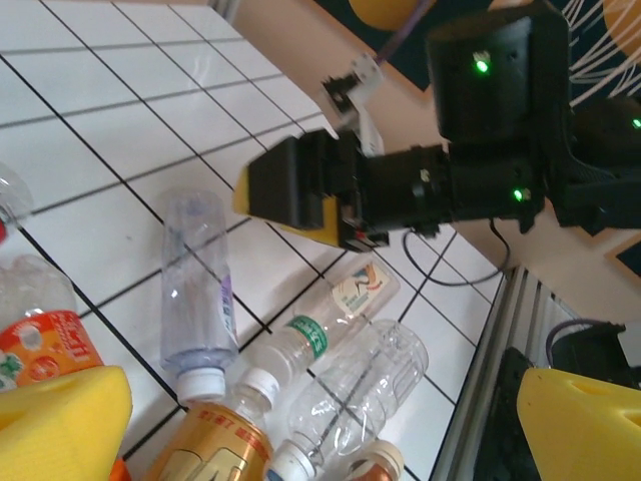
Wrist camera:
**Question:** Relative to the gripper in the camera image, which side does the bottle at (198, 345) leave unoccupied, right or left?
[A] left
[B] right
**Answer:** B

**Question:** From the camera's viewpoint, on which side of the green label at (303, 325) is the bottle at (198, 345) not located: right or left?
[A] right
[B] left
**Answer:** A

